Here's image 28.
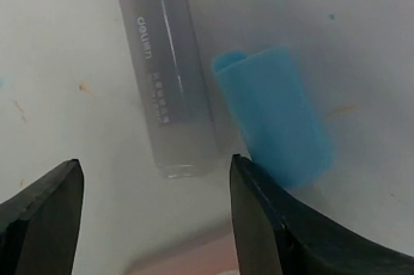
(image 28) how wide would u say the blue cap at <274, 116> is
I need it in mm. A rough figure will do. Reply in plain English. The true width of the blue cap at <274, 116> is 23 millimeters.
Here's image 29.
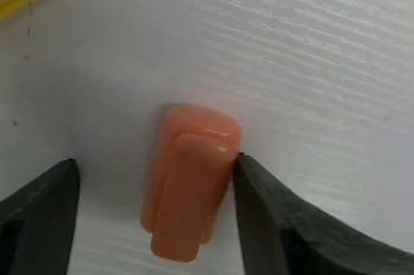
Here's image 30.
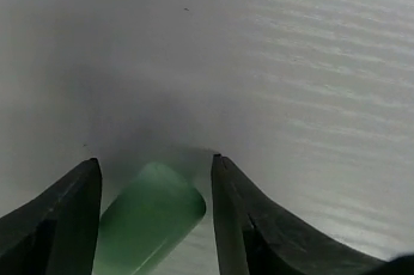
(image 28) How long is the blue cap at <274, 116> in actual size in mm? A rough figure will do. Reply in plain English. The physical length of the blue cap at <274, 116> comes to roughly 41 millimeters.
